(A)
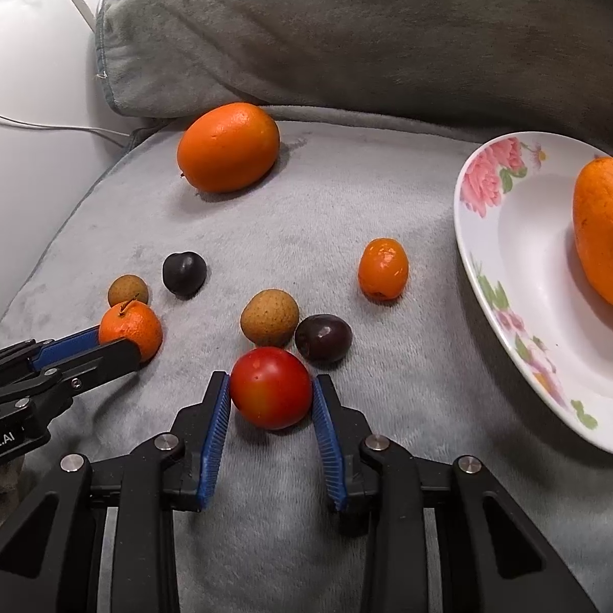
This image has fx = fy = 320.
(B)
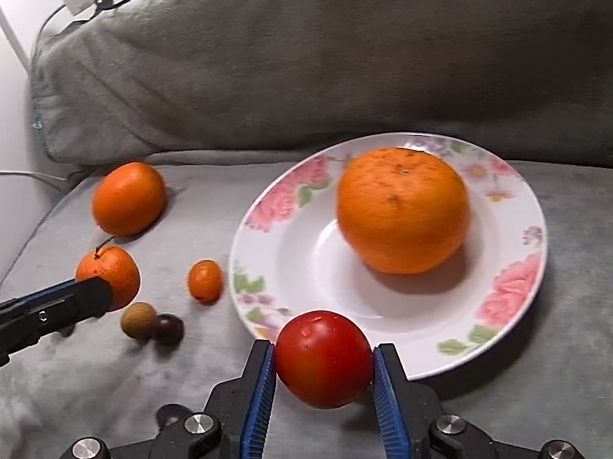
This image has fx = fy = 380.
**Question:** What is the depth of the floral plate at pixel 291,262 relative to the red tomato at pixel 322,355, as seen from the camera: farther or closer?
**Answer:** Farther

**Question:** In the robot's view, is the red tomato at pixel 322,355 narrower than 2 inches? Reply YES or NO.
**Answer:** YES

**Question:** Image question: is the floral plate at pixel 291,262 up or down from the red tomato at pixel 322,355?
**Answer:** Up

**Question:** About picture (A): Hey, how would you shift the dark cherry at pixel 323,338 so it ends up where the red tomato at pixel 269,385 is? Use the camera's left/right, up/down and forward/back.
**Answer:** 0.8 inches to the left, 0.6 inches down, 0.7 inches back

